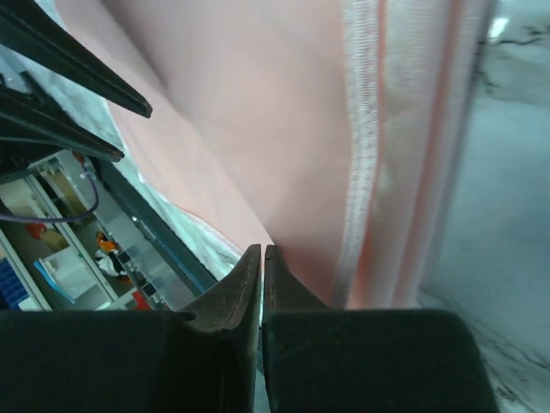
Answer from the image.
Along the optical axis, the spot at pixel (338,244) lies beyond the spot at pixel (466,58) by 6.3 cm.
The difference in camera distance, the spot at pixel (152,135) minus the spot at pixel (535,344), is 12.9 cm.
Comparing the spot at pixel (517,395) with the spot at pixel (85,256), the object at greater depth is the spot at pixel (85,256).
The estimated distance from the spot at pixel (467,125) to the spot at pixel (85,256) is 239.7 cm.
